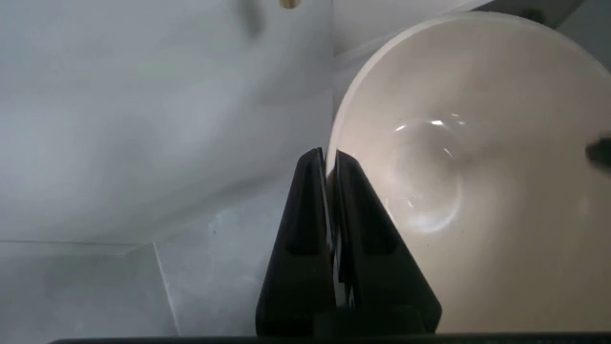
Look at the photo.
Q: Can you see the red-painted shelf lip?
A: No
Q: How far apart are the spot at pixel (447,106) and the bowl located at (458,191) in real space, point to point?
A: The distance is about 1.9 inches.
